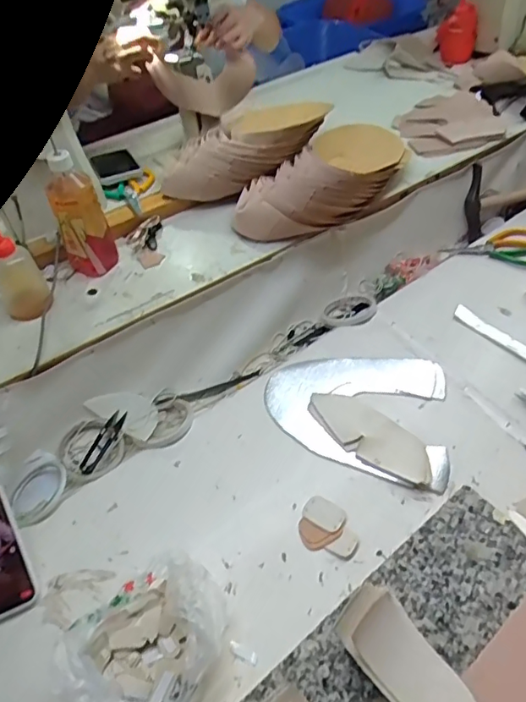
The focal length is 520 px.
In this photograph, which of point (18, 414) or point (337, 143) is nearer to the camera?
point (18, 414)

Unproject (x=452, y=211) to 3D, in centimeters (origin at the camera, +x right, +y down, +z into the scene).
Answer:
(36.3, -26.8, 100.2)

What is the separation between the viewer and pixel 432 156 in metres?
0.984

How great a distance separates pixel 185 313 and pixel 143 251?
145 millimetres

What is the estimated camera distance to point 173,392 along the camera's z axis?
2.624 feet

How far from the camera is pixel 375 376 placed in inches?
30.83

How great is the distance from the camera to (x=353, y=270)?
3.044 ft

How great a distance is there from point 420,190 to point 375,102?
492mm

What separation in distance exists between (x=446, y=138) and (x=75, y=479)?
2.948 ft

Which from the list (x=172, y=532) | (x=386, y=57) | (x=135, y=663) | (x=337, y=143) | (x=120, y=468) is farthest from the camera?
(x=386, y=57)

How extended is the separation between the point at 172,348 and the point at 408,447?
365mm

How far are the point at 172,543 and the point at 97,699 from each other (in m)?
0.179

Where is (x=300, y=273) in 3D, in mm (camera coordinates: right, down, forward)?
(62, -127, 858)

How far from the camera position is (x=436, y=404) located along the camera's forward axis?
0.744 metres

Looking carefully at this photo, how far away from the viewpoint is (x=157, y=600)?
57.4cm

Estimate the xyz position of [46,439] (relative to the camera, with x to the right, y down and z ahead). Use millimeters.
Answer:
(-301, 123, 729)

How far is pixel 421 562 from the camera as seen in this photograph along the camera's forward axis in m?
0.579

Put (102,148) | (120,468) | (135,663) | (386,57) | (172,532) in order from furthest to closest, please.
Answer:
1. (386,57)
2. (102,148)
3. (120,468)
4. (172,532)
5. (135,663)

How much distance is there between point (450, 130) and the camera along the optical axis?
1.023m

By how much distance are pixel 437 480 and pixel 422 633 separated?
190 mm

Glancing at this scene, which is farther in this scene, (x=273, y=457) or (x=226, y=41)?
(x=226, y=41)

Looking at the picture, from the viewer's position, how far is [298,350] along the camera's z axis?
0.847 m

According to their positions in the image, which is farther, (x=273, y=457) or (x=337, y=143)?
(x=337, y=143)
